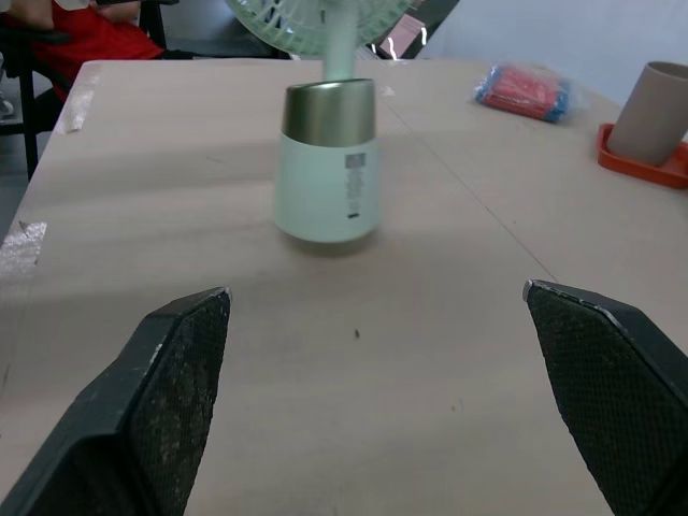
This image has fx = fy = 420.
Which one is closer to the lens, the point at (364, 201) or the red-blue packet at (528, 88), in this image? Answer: Between the point at (364, 201) and the red-blue packet at (528, 88), the one that comes first in depth is the point at (364, 201).
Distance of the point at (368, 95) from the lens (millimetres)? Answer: The z-distance from the camera to the point at (368, 95) is 268 mm.
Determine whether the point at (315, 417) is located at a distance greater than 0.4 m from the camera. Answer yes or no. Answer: no
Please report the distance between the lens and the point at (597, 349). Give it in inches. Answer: From the viewpoint of this photo, the point at (597, 349) is 2.9 in away.
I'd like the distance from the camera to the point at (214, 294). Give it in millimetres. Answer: The z-distance from the camera to the point at (214, 294) is 90 mm.
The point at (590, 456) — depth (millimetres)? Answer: Seen from the camera, the point at (590, 456) lies at a depth of 77 mm.
